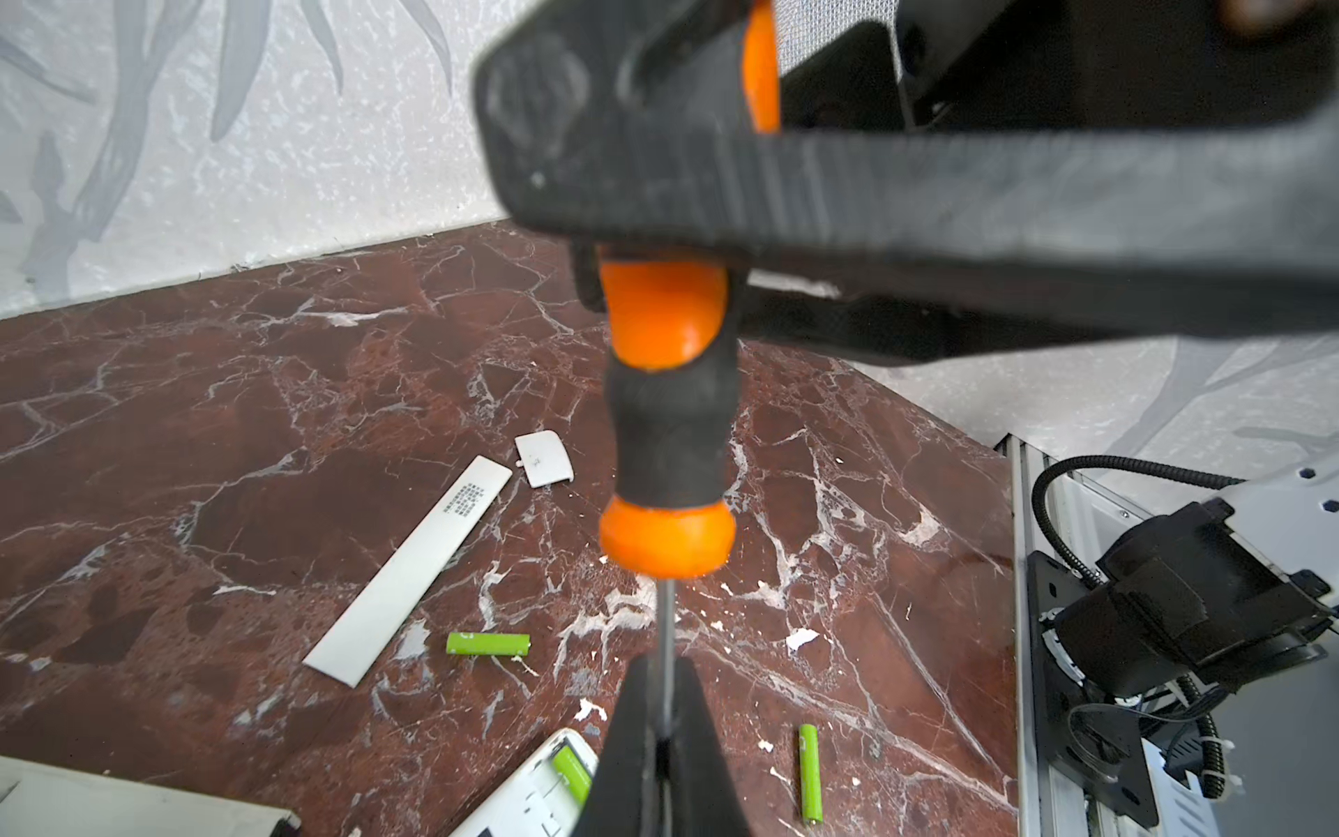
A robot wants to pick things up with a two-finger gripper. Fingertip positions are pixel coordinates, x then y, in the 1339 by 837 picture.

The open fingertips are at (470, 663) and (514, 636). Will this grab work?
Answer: No

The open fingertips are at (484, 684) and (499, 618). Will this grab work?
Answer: Yes

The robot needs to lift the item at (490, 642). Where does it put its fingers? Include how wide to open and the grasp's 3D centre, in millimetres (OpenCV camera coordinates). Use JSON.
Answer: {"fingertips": [[483, 680], [494, 619]], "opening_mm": 31, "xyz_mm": [-100, 122, 263]}

